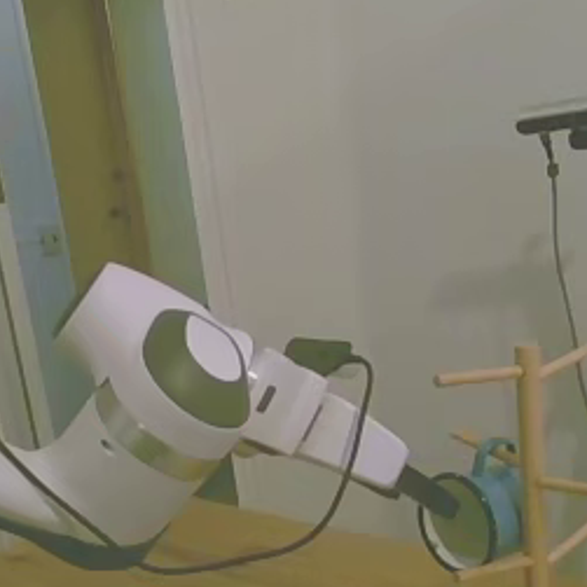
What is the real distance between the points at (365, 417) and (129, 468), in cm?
17.7
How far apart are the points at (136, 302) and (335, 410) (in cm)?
15.9
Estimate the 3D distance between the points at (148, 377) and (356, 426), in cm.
16.5
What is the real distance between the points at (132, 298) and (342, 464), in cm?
18.8
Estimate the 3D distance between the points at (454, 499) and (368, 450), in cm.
13.5
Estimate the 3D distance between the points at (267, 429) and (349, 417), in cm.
5.9
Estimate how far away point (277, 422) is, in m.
0.656
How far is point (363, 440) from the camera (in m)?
0.659
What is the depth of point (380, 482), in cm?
66.6
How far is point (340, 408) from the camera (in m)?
0.658
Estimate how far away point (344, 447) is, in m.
0.655
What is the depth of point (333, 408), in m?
0.660
